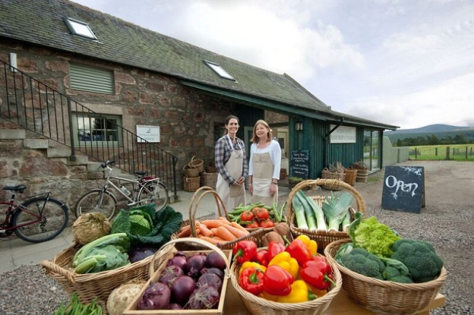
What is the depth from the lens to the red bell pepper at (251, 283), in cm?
104.2
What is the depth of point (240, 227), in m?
1.770
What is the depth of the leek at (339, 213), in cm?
180.1
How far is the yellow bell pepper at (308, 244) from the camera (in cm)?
130.4
